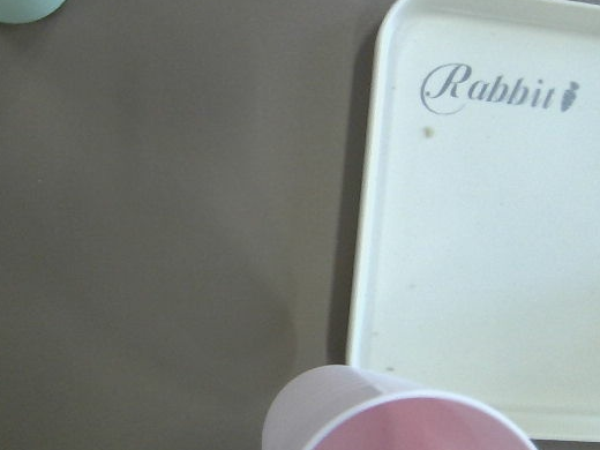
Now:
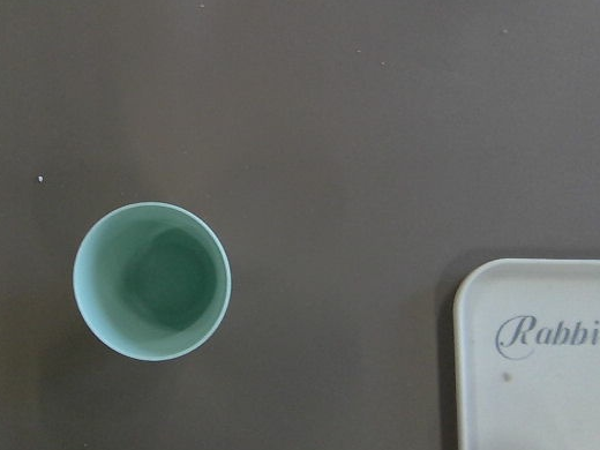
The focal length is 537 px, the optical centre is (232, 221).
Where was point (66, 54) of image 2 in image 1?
out of view
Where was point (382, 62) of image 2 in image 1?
out of view
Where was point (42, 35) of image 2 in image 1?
out of view
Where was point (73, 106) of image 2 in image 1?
out of view
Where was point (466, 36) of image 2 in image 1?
out of view
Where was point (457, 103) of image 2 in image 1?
out of view
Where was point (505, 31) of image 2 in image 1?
out of view
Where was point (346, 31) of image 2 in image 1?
out of view
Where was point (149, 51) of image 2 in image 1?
out of view
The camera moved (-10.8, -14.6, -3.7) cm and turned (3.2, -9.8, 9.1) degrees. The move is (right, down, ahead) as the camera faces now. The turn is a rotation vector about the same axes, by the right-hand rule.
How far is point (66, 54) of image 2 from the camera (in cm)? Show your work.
Same point in image 1: out of view, so can't triangulate
Depth ≈ 34.0 cm
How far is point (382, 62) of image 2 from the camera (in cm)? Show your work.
Same point in image 1: out of view, so can't triangulate
Depth ≈ 32.7 cm
